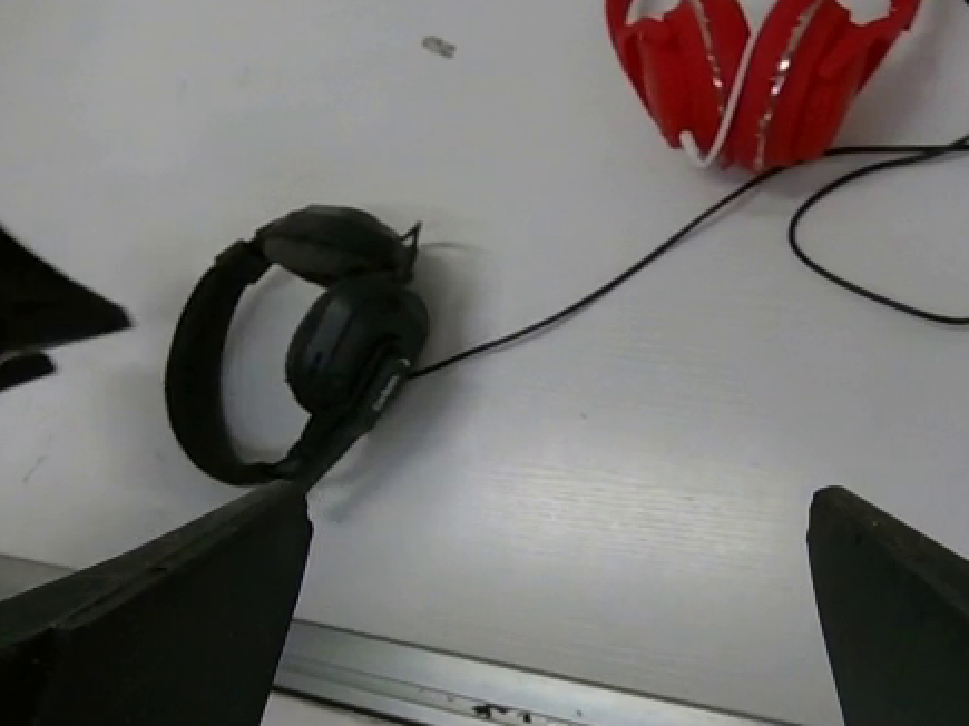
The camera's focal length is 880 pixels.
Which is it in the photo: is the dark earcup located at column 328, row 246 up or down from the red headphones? down
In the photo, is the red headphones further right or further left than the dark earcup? right
